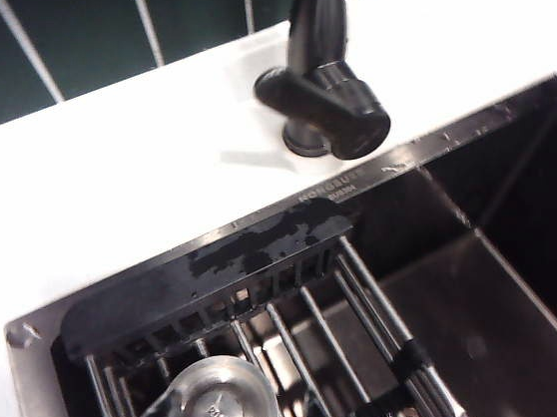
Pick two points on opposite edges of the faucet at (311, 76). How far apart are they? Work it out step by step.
True span ≈ 9.7 cm
Endpoints: (290, 13), (340, 158)
Apparent span = sqrt((340 - 290)^2 + (158 - 13)^2) = 153 px
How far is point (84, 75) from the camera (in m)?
0.325
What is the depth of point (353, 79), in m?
0.294
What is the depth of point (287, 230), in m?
0.334
